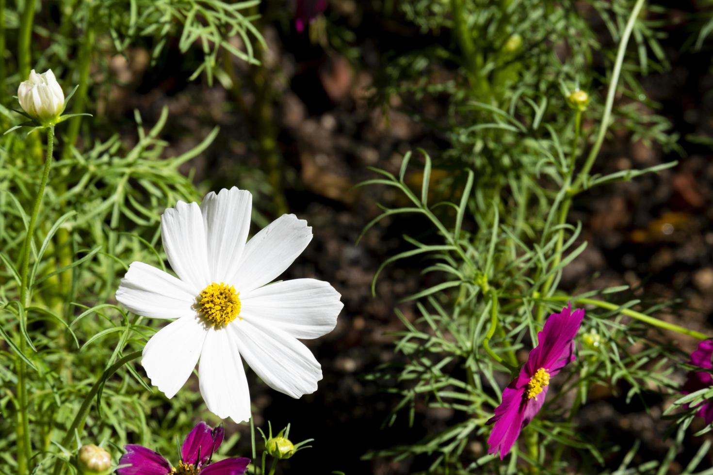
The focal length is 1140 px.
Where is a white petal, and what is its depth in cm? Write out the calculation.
Location: (294, 307)
Edge pixels: (241, 303), (341, 309)
Size in pixels = sqrt((341 - 241)**2 + (309 - 303)**2) = 100 px
Real size ~ 3.4 cm
Distance = focal length * real size / size in pixels = 1140 * 3.4 / 100 = 38.8 cm
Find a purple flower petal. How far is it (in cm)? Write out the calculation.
Location: (507, 421)
Edge pixels: (500, 458), (518, 378)
Size in pixels = sqrt((518 - 500)**2 + (458 - 378)**2) = 82 px
Real size ~ 2.8 cm
Distance = focal length * real size / size in pixels = 1140 * 2.8 / 82 = 38.9 cm
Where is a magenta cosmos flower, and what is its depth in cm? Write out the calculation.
Location: (535, 378)
Edge pixels: (492, 452), (577, 308)
Size in pixels = sqrt((577 - 492)**2 + (452 - 308)**2) = 167 px
Real size ~ 5.7 cm
Distance = focal length * real size / size in pixels = 1140 * 5.7 / 167 = 38.9 cm
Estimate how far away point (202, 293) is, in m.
0.388
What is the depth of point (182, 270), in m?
0.382
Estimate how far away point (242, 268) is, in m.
0.398
